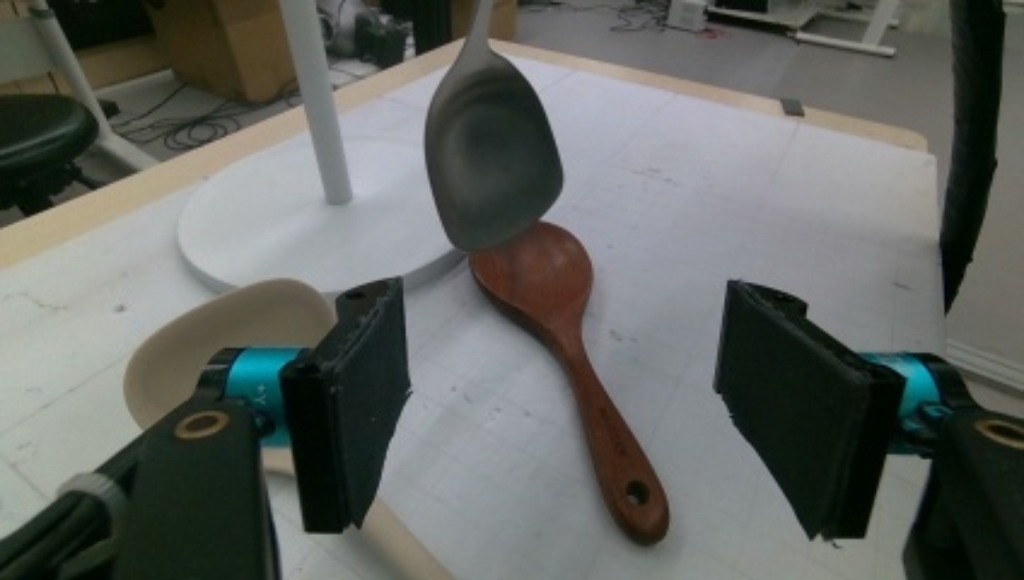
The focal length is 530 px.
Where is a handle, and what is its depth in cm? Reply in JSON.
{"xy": [626, 477], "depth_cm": 21.5}
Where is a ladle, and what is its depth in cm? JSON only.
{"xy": [489, 143], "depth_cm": 22.7}
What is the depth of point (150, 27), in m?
2.123
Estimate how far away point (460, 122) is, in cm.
21.8
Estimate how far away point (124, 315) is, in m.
0.294
